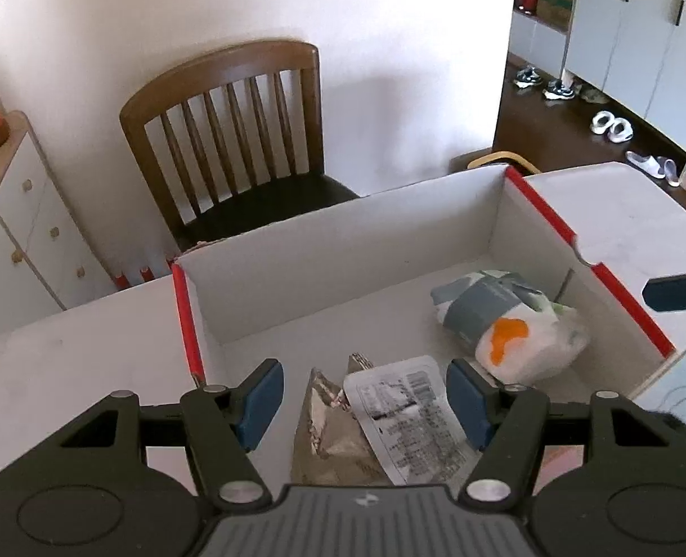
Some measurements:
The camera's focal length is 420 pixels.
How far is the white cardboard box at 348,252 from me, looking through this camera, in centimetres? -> Approximately 33.2 centimetres.
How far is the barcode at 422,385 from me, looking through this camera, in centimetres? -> Approximately 28.1 centimetres.
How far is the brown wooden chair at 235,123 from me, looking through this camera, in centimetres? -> Approximately 90.1 centimetres.
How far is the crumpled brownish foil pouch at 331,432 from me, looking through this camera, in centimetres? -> Approximately 26.3 centimetres.
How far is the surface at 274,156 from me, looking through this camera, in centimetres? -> Approximately 100.5 centimetres.
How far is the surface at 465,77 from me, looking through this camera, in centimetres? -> Approximately 107.7 centimetres.
